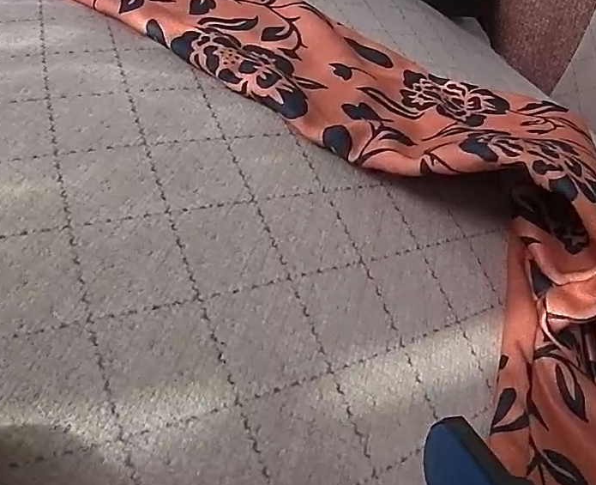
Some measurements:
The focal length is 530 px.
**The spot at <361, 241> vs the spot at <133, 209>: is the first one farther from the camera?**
Yes

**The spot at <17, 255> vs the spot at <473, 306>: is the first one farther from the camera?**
No

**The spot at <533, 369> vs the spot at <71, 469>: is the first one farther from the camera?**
Yes

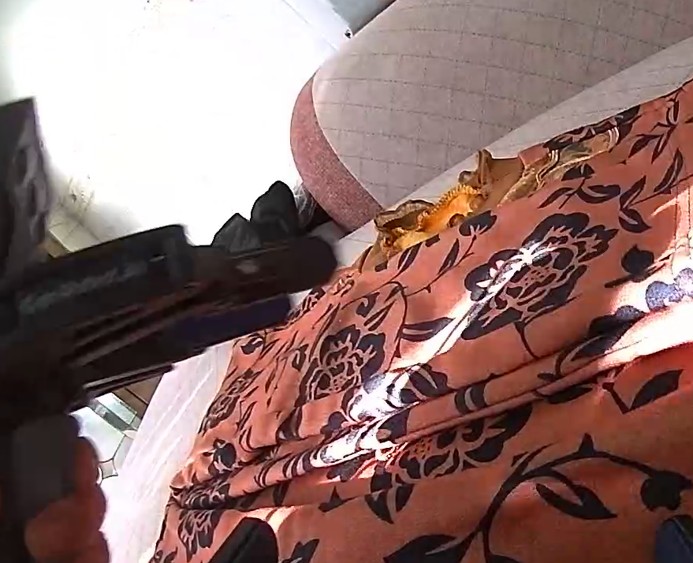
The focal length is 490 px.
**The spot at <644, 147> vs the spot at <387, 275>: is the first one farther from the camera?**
No

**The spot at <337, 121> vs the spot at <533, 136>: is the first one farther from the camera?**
Yes

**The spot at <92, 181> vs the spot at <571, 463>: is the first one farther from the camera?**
Yes

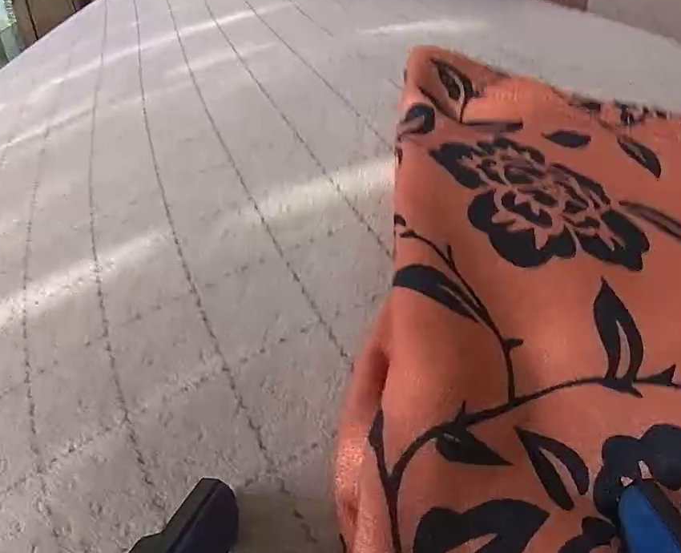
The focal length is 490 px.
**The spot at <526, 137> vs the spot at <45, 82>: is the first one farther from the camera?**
No

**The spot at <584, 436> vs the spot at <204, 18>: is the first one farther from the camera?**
No

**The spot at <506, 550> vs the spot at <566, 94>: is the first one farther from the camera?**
No

